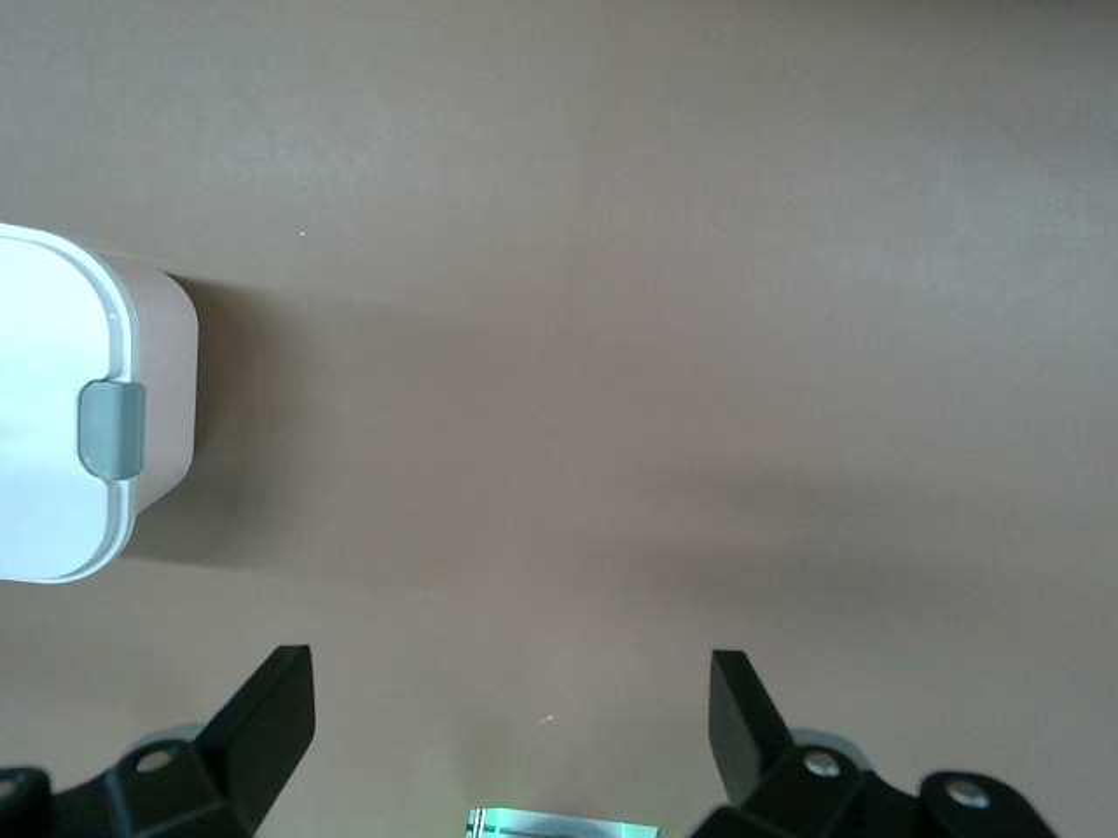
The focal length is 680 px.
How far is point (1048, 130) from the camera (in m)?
0.549
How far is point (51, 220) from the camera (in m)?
0.555
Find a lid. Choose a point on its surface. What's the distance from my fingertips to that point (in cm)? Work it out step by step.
Where the fingertips would meet: at (518, 667), depth ≈ 16.4 cm
Lid: at (72, 400), depth ≈ 42.9 cm
Ahead = object depth - fingertip depth = 42.9 - 16.4 = 26.5 cm
Right of the fingertips ≈ -30.4 cm
Down from the fingertips ≈ -7.3 cm
Straight-line distance = √(ahead² + right² + down²) = √(26.5² + (-30.4)² + (-7.3)²) = 41.0 cm
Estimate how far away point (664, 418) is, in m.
0.595
